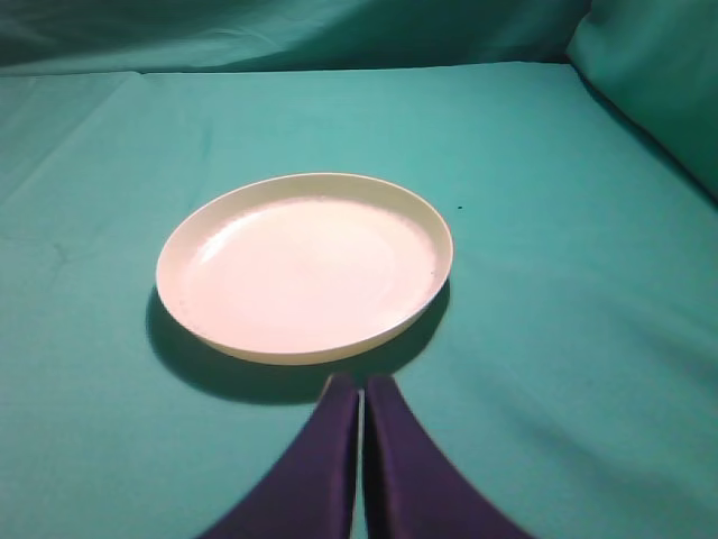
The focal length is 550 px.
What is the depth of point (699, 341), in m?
0.296
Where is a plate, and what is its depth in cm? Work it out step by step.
Location: (304, 264)
Edges: (156, 268), (450, 268)
Apparent size = 450 - 156 = 294 px
True size ~ 17.7 cm
Depth = focal length * true size / apparent size = 550 * 17.7 / 294 = 33.1 cm
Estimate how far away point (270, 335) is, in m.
0.311
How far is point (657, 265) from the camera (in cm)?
34.8
